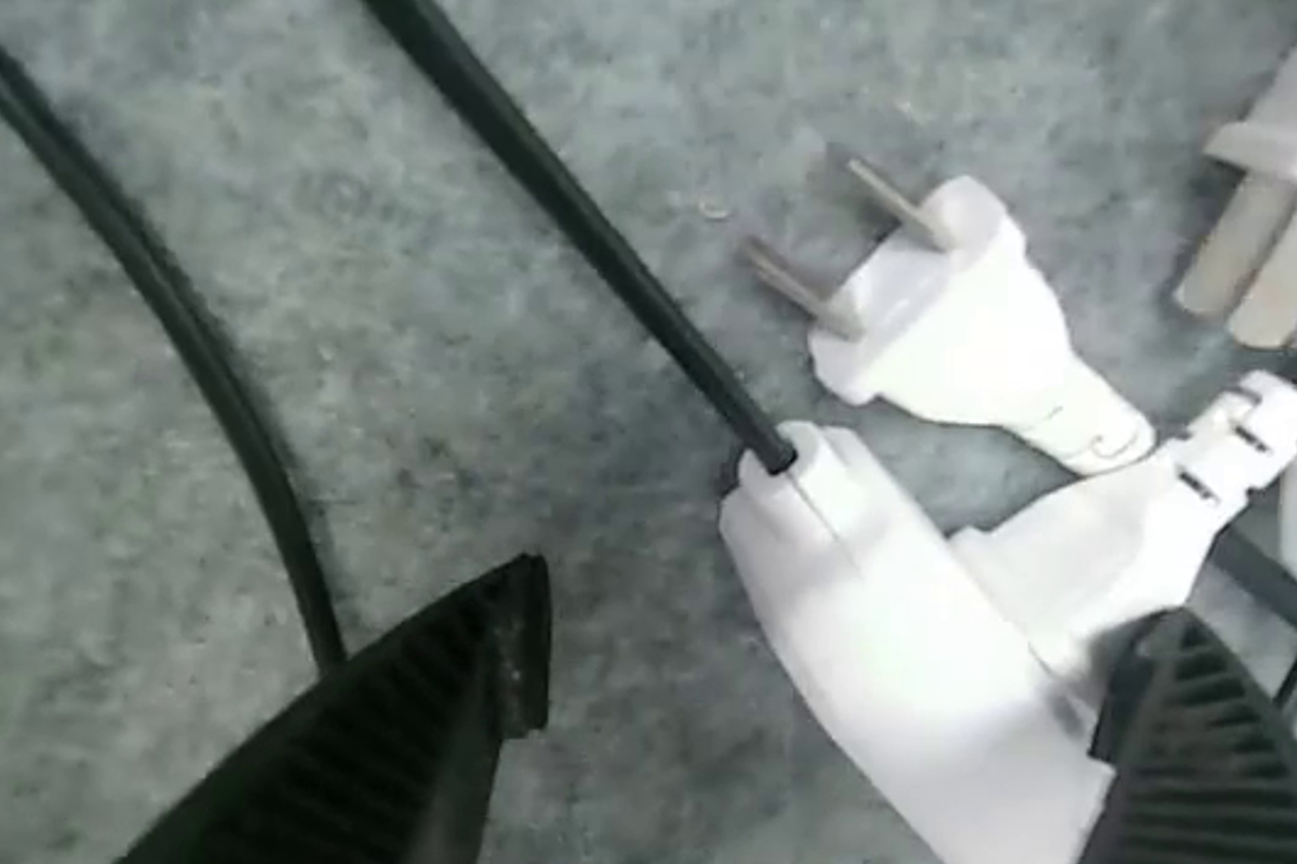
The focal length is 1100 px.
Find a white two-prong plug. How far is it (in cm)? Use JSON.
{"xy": [948, 326], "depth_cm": 11.2}
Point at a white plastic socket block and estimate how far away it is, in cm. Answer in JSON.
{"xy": [931, 691], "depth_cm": 12.3}
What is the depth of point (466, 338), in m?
0.12
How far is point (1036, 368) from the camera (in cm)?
11.7
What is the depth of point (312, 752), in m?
0.09
